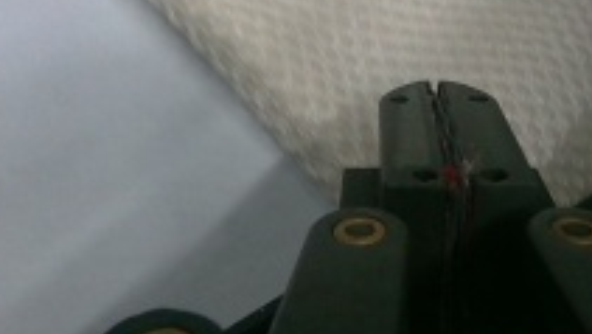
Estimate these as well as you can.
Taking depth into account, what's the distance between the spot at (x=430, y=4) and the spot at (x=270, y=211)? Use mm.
approximately 52 mm
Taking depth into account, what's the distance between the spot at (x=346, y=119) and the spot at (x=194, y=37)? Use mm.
approximately 36 mm
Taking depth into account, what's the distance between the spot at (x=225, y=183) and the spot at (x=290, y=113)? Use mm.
approximately 19 mm
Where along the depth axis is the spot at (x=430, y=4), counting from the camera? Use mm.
approximately 119 mm
